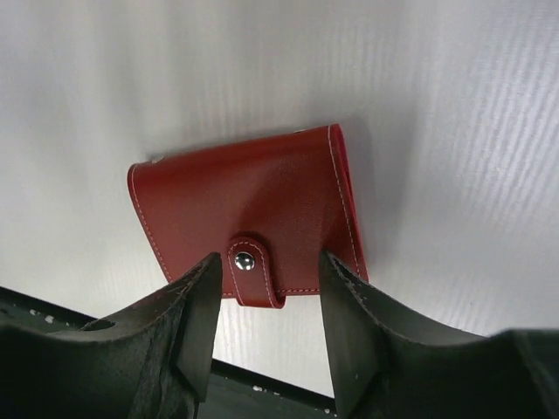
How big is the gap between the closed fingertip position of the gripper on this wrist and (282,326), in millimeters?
61

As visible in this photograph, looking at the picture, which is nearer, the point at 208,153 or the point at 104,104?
the point at 208,153

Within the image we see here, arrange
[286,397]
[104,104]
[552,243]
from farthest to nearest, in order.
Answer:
[286,397] > [104,104] > [552,243]

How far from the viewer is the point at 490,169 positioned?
12.3 cm

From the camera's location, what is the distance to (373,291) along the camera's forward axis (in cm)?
9.9

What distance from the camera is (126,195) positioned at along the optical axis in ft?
0.627

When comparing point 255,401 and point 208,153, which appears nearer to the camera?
point 208,153

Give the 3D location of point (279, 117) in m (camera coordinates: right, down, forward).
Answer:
(0.000, -0.040, 0.143)

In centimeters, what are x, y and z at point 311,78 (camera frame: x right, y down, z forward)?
(1.2, -5.2, 13.2)

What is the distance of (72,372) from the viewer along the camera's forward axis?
0.043 metres

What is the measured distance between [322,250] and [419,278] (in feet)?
0.153

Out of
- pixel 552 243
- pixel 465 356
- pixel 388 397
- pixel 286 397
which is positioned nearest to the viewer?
pixel 465 356

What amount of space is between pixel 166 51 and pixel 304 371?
0.600 ft

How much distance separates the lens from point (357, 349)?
82mm

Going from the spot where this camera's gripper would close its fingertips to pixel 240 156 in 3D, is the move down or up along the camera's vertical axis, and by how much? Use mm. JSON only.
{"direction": "up", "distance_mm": 43}

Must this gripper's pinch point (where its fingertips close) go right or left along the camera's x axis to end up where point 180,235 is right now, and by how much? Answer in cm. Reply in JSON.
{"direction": "left", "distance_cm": 4.5}

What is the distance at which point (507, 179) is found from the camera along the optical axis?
0.402 ft

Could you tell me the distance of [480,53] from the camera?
0.362 ft

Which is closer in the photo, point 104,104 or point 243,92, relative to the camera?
point 243,92

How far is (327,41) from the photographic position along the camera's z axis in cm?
12.4

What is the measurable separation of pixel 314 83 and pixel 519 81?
0.225 ft

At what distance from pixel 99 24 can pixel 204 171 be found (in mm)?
84

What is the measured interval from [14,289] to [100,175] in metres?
0.169

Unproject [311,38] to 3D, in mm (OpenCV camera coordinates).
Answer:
(12, -64, 126)

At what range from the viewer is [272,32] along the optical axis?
5.11 inches

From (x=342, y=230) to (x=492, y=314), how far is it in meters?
0.076

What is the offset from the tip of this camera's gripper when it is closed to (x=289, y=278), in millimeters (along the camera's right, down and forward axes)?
(8, 10, 7)
